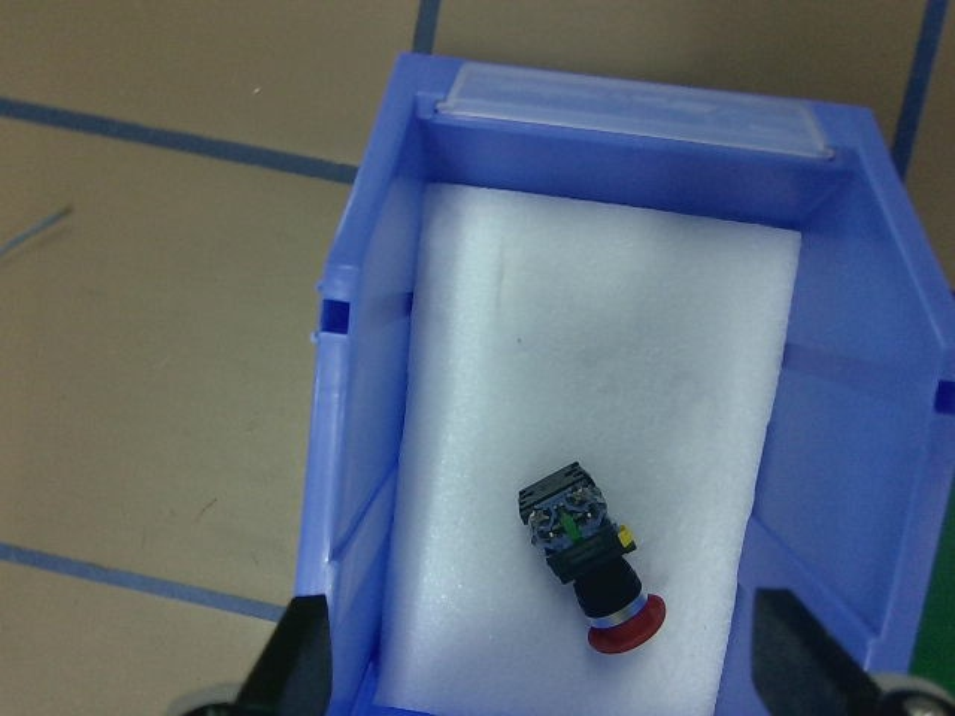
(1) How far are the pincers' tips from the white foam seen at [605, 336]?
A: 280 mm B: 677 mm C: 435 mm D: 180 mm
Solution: D
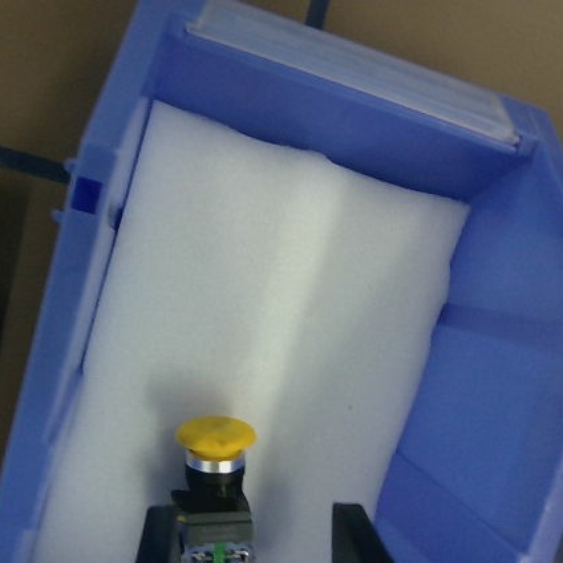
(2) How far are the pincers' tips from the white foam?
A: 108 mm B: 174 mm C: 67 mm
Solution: B
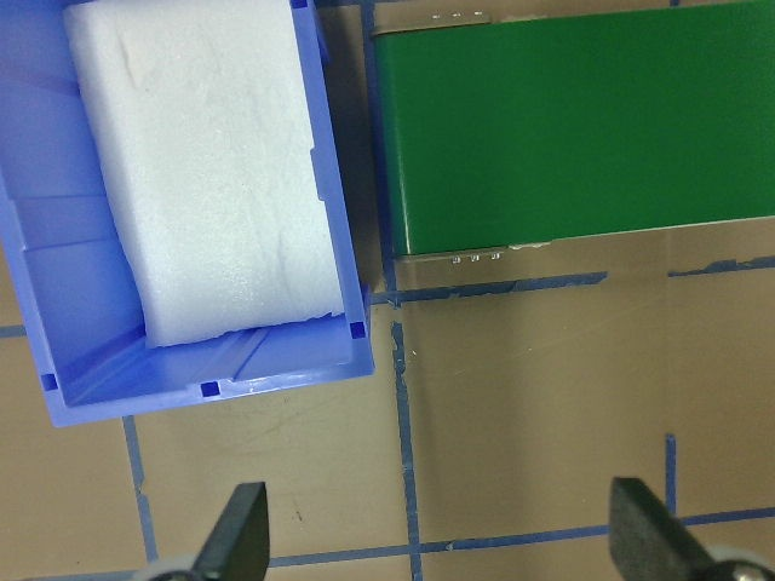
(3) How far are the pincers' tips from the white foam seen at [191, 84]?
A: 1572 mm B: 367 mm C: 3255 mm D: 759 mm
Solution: B
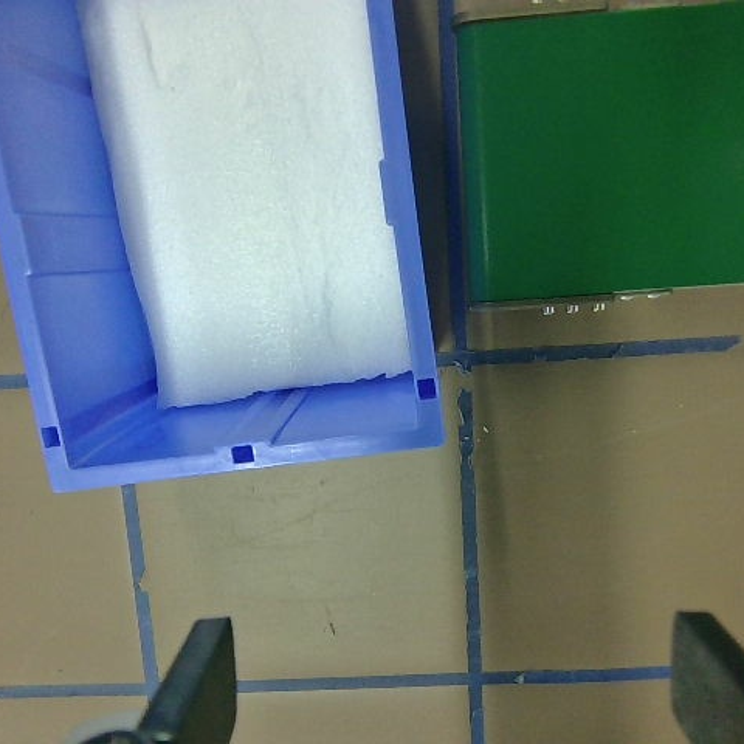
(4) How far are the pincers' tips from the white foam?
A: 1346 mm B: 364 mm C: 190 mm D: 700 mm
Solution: B
